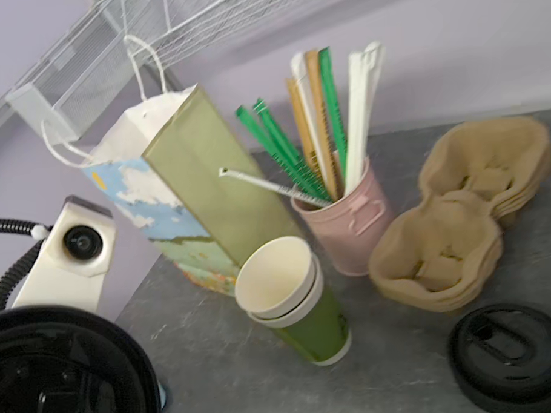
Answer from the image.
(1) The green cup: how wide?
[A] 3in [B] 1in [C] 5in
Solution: [A]
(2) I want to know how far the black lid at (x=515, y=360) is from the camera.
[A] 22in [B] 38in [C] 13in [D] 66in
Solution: [C]
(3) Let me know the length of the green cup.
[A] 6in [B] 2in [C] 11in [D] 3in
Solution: [A]
